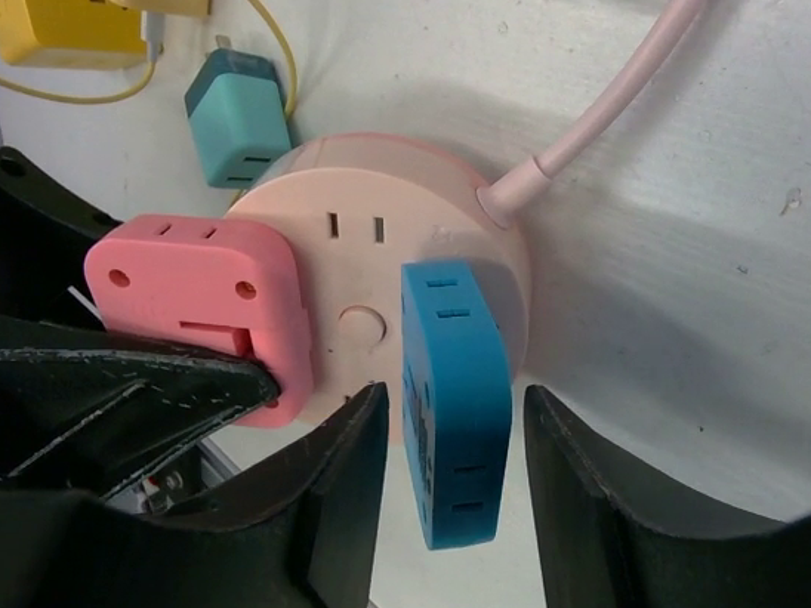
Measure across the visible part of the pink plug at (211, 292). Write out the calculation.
True size ≈ 6.3 cm
Opposite edges: (120, 227), (312, 364)
Size in pixels = sqrt((312 - 120)^2 + (364 - 227)^2) = 236 px
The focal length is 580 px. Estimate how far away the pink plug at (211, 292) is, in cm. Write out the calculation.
Depth = focal length * true size / size in pixels = 580 * 6.3 / 236 = 15.5 cm
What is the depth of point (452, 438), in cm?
11.9
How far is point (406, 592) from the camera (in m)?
0.296
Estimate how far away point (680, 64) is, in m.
0.146
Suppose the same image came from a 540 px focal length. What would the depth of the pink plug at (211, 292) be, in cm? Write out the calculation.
Depth = focal length * true size / size in pixels = 540 * 6.3 / 236 = 14.4 cm
